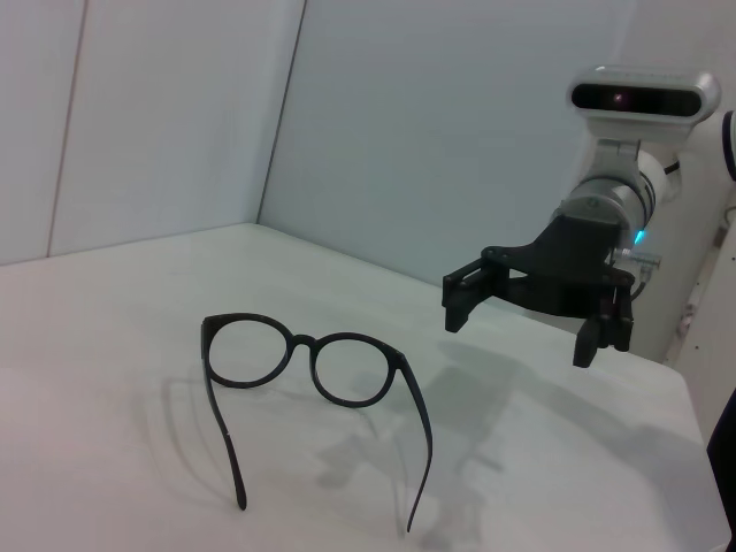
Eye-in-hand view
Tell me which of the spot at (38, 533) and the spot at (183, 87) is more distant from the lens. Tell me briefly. The spot at (183, 87), I'd say.
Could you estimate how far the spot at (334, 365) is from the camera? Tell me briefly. About 0.581 m from the camera.
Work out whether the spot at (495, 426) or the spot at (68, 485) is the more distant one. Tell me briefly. The spot at (495, 426) is more distant.
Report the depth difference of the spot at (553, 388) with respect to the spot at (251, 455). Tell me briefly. Around 0.251 m deeper.
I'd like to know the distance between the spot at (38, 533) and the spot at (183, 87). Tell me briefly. My estimate is 0.525 m.
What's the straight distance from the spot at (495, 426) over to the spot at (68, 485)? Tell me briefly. It comes to 0.320 m.
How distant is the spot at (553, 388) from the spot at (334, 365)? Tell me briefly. Around 0.225 m, point to point.
